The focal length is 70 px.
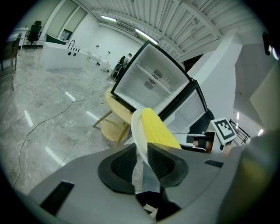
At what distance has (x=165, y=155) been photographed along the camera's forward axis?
0.216 feet

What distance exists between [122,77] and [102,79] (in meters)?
2.498

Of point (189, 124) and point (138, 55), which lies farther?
point (189, 124)

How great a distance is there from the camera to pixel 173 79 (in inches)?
21.95

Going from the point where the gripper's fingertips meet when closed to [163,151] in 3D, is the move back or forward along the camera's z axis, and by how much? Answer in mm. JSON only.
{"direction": "back", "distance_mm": 34}

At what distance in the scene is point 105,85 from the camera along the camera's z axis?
2.077m

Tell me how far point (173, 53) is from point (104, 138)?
396.0 cm

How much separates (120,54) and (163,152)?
4561mm

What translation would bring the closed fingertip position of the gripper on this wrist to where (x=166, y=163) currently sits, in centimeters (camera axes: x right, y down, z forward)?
(2.3, 0.8, -4.7)

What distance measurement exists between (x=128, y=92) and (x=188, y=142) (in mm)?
644

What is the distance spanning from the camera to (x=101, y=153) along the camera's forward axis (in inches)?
2.48

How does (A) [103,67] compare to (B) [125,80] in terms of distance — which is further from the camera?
(A) [103,67]

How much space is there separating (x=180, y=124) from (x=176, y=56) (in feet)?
10.997

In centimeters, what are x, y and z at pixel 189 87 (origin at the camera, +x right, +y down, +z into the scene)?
(32.9, -16.3, 37.4)

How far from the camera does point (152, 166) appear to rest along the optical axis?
0.095 m

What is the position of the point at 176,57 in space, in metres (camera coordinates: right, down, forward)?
(1.623, -2.467, 2.310)

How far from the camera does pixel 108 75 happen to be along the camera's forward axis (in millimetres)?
3152

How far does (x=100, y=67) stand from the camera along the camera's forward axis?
9.439ft

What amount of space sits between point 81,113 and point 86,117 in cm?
12.2

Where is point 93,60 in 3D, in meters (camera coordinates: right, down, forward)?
(-2.764, -3.033, 2.830)

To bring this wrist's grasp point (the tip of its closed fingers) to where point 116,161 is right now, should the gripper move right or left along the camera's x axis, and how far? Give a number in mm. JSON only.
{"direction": "left", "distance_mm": 34}

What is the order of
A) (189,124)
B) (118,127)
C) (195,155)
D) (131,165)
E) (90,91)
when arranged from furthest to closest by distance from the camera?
(90,91)
(118,127)
(189,124)
(131,165)
(195,155)

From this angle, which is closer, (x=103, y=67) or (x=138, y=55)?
(x=138, y=55)

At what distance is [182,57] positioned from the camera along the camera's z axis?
1.970m

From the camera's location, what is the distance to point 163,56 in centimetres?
34.2

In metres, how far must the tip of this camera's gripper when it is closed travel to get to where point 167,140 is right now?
0.054

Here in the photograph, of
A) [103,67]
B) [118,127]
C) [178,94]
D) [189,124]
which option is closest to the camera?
[178,94]
